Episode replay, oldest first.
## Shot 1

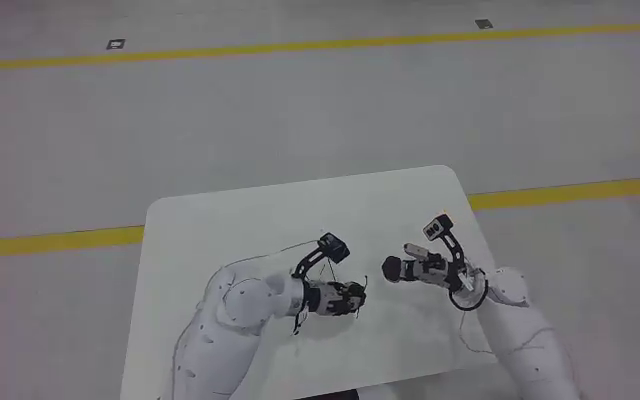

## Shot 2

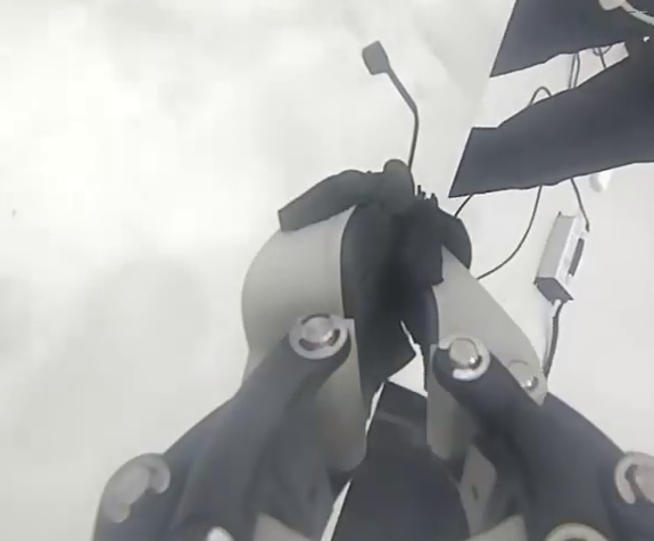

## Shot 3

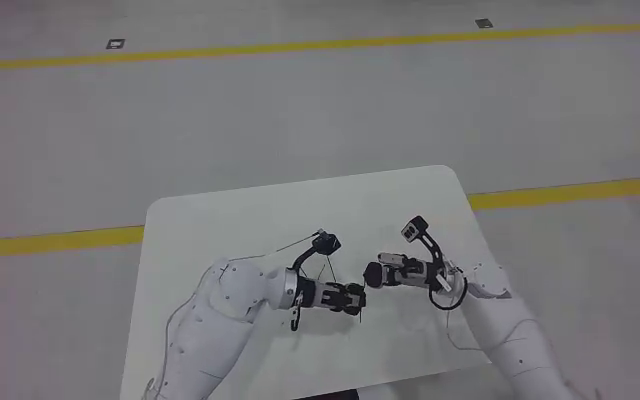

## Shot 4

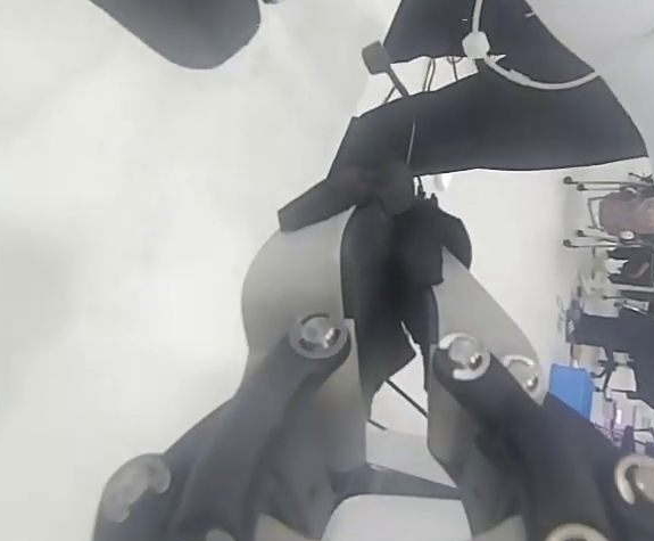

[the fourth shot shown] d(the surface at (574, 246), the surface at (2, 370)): 414.1 cm
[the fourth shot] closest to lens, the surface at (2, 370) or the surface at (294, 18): the surface at (2, 370)
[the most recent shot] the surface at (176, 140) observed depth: 30.0 cm
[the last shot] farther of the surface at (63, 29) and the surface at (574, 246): the surface at (574, 246)
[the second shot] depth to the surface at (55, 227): 25.2 cm
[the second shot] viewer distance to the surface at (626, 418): 179.7 cm
